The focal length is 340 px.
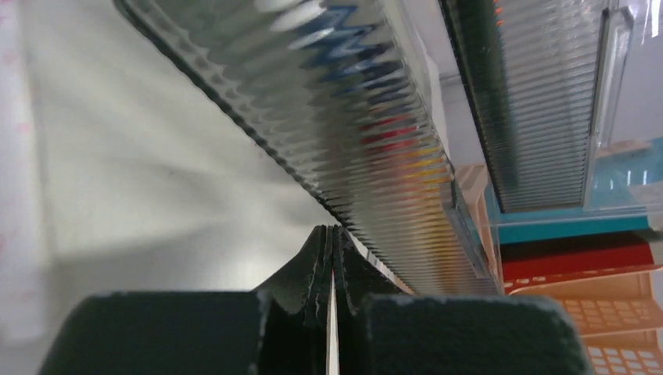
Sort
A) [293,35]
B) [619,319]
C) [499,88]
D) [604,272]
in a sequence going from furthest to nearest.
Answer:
1. [619,319]
2. [604,272]
3. [499,88]
4. [293,35]

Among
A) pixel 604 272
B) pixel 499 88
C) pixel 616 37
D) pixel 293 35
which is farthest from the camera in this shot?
pixel 604 272

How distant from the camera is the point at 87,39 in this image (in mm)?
118

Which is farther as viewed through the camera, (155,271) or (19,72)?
(155,271)

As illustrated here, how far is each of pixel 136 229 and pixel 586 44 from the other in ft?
0.597

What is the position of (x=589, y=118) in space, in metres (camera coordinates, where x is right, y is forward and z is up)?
(0.117, 0.155, 0.033)

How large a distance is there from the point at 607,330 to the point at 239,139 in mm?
554

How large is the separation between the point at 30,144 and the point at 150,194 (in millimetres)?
41

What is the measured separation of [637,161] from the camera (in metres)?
0.398

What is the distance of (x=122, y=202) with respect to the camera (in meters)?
0.120

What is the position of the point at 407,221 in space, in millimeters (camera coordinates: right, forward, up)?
(24, 116, -11)

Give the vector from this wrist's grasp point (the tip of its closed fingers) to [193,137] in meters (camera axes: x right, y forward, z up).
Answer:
(-0.063, 0.003, 0.042)

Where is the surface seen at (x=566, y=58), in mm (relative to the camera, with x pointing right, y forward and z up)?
(92, 134, 53)

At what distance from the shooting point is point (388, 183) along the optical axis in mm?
99

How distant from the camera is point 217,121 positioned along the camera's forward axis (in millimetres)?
167

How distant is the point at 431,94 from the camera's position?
2.173 ft

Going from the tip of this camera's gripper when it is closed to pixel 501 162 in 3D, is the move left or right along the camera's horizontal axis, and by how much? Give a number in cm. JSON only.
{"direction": "right", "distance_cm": 9.7}

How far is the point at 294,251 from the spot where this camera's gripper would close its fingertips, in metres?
0.064

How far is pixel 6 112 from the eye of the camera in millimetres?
91

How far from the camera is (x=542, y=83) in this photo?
14.5cm

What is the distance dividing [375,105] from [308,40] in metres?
0.021

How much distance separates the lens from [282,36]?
62 mm

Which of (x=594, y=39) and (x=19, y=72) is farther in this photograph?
(x=594, y=39)

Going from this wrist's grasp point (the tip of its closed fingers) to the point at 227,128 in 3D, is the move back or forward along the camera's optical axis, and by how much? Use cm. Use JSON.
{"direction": "forward", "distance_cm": 2.2}

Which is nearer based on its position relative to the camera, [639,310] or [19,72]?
[19,72]

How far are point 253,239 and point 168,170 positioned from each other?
0.187 ft

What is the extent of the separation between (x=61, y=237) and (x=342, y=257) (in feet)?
0.284
